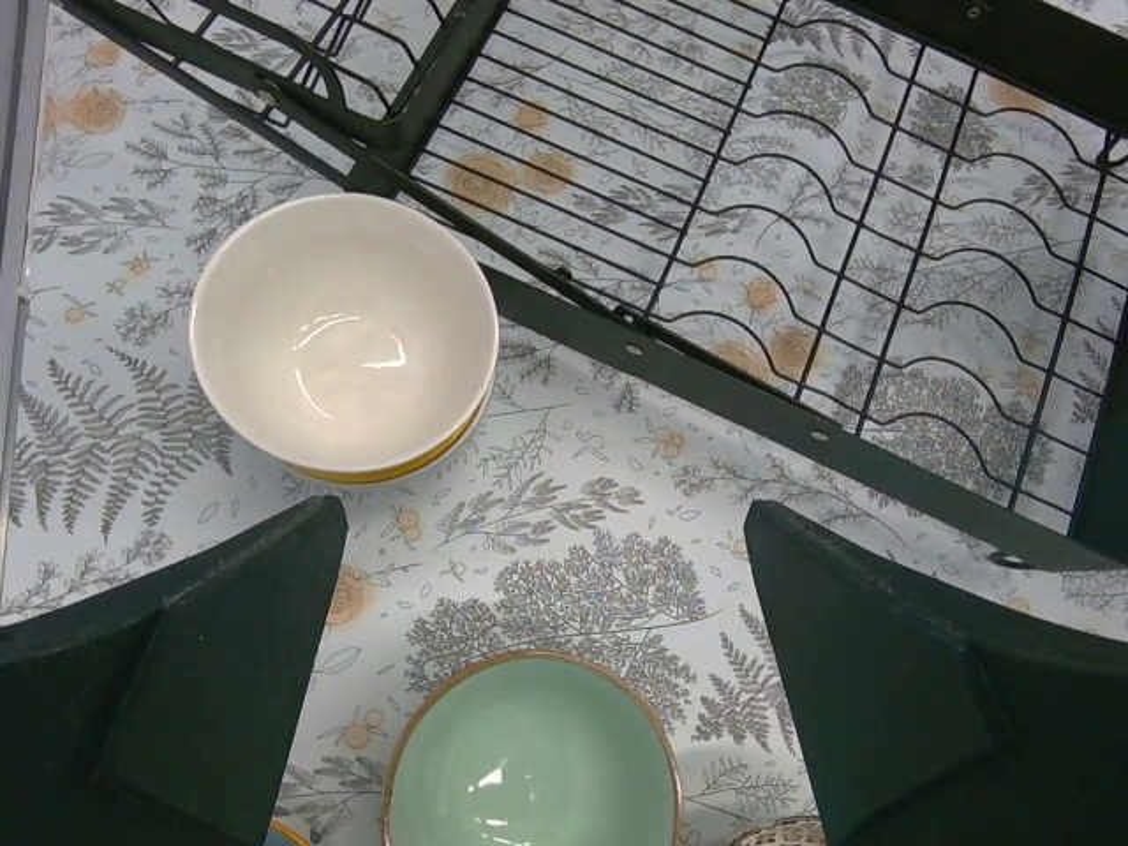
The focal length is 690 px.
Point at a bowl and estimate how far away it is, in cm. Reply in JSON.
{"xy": [534, 749], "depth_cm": 31.3}
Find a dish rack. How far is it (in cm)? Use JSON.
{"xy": [688, 104], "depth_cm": 42.3}
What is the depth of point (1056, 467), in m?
0.390
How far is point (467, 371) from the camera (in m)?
0.286
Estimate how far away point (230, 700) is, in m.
0.100
